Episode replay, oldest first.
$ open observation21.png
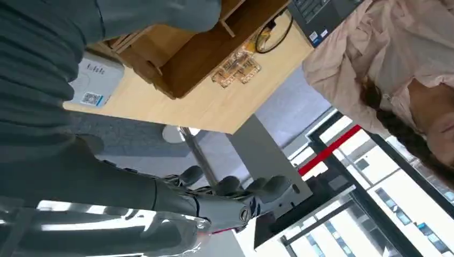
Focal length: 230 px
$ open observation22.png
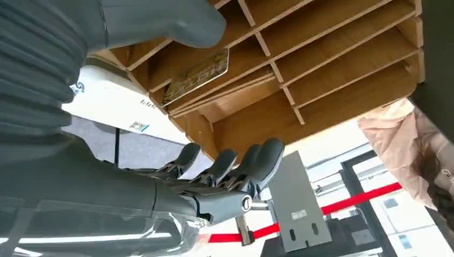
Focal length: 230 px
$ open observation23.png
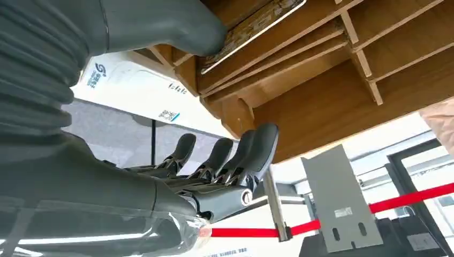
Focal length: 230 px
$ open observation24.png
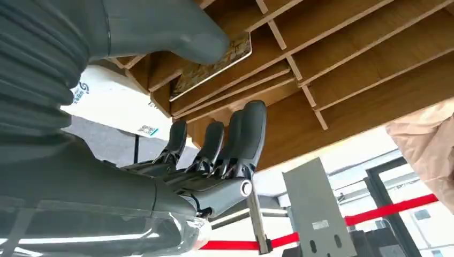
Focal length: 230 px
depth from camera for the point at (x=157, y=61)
Roughly 0.18 meters from the viewpoint.
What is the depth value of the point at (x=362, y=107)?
0.18 meters from the camera.
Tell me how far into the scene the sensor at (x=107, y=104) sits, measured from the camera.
0.26 meters.
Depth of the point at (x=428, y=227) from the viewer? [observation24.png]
About 2.82 meters from the camera.
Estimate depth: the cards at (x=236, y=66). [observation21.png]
Approximately 0.48 meters.
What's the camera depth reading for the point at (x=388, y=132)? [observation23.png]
Its depth is about 2.44 meters.
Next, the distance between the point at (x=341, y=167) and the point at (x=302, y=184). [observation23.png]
About 2.71 meters apart.
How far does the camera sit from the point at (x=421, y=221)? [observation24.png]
I'd say 2.87 meters.
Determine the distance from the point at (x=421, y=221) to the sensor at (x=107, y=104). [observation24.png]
Looks like 3.84 meters.
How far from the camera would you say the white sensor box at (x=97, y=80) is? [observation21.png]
Depth: 0.32 meters.
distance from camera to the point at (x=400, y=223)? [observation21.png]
I'd say 2.82 meters.
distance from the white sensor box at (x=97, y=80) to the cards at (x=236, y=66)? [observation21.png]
roughly 0.26 meters
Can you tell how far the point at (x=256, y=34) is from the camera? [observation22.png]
It's about 0.17 meters away.
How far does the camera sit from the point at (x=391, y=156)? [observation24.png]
Depth: 2.89 meters.
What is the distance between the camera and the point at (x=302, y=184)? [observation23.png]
3.57 meters, roughly.
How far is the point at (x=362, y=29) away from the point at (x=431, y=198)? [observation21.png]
About 2.86 meters apart.
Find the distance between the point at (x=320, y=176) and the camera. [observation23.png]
1.05 meters from the camera.
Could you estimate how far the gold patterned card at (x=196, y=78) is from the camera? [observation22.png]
I'd say 0.16 meters.
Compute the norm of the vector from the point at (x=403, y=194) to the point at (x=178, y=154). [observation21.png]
Around 2.86 meters.
